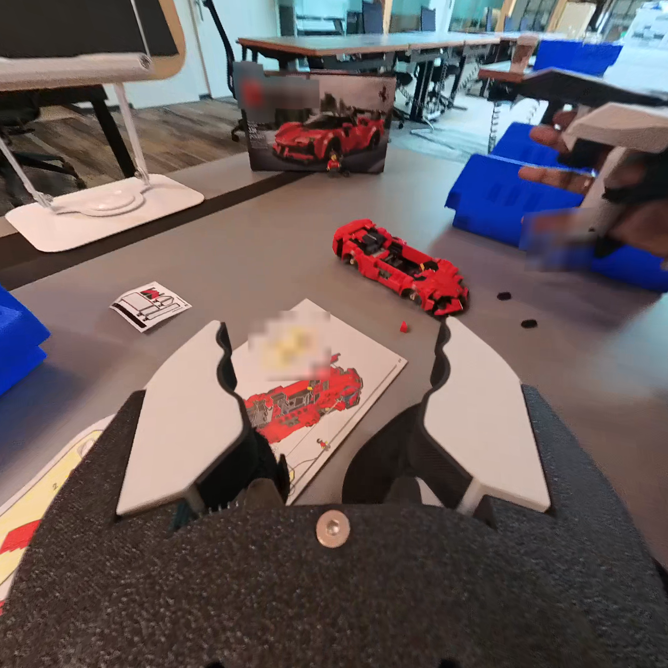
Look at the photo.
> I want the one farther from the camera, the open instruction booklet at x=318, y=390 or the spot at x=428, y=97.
The spot at x=428, y=97
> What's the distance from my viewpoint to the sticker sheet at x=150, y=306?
280 millimeters
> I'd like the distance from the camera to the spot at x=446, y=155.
2787 millimeters
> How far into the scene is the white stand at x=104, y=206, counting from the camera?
404 millimeters
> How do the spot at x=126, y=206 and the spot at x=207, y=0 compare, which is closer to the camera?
The spot at x=126, y=206
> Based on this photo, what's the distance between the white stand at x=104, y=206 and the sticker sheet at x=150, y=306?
248 millimeters
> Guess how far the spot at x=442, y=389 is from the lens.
83 millimeters
